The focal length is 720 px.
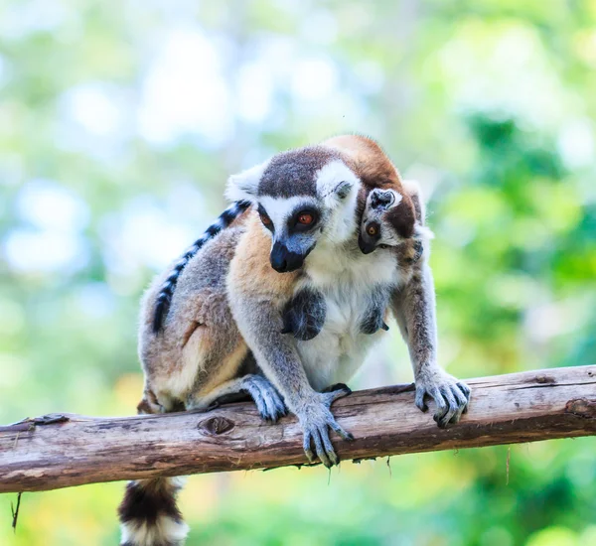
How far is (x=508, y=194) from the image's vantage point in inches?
261

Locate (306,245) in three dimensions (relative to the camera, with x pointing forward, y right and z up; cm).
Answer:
(366, 4, 14)

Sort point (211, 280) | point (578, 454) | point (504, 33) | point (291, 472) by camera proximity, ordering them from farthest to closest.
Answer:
point (291, 472) > point (504, 33) > point (578, 454) > point (211, 280)

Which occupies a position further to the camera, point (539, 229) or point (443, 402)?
point (539, 229)

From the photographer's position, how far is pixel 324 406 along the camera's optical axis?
365cm

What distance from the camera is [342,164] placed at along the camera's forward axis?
150 inches

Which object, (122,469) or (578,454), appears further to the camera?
(578,454)

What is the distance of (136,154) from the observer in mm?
14211

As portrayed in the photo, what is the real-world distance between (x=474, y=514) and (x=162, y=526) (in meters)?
3.21

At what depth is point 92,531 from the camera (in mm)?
8680

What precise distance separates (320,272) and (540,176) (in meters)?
3.54

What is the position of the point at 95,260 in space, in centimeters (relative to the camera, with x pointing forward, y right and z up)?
(1177, -330, 20)

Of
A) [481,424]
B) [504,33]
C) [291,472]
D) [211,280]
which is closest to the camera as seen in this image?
[481,424]

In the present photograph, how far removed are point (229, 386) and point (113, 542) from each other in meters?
4.89

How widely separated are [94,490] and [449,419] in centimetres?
647

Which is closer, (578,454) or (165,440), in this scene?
(165,440)

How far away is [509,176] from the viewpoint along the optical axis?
21.4ft

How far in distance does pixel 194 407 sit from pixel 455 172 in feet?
16.0

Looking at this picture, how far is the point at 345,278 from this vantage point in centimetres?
389

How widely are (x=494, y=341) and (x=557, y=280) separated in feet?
3.95

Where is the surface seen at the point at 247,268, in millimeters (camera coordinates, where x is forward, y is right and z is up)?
(3930, -274, 24)

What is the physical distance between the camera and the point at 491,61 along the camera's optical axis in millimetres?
7344

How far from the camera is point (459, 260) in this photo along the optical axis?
6965 millimetres
